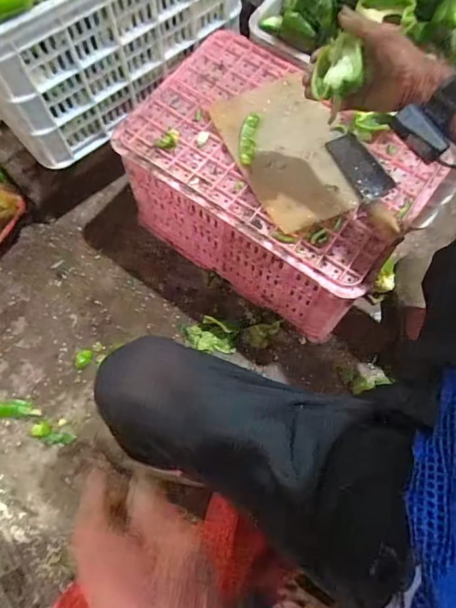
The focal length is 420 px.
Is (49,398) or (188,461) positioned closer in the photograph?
(188,461)

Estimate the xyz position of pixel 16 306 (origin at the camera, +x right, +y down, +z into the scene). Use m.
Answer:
(-0.461, 0.005, 0.926)

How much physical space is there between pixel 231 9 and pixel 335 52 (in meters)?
0.54

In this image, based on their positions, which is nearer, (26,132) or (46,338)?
(26,132)

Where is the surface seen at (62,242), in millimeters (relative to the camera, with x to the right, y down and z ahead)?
(-384, -143, 985)

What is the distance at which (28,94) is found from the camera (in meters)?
0.69

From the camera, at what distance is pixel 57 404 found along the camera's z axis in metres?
0.86

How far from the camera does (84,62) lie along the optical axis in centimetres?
72.7

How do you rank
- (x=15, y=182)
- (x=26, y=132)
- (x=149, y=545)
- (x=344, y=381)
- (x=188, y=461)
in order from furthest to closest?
(x=15, y=182) → (x=344, y=381) → (x=26, y=132) → (x=188, y=461) → (x=149, y=545)

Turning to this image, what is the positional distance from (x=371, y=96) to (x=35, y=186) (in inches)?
30.13

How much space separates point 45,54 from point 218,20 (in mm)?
436

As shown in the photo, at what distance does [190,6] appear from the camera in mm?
817

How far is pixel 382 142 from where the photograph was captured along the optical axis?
0.73 meters

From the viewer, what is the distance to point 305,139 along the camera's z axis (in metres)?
0.73

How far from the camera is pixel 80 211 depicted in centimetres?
102.1

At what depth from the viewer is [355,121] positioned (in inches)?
27.95

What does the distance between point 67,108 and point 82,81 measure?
0.177 feet

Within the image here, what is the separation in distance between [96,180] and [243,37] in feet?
1.45

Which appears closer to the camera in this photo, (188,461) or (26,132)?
(188,461)

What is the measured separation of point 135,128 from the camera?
29.57 inches

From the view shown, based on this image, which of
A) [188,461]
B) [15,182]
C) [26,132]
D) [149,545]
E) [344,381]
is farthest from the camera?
[15,182]

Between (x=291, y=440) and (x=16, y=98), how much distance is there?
67.5 centimetres

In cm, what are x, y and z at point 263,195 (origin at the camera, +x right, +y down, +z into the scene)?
(5.9, -17.8, 69.9)
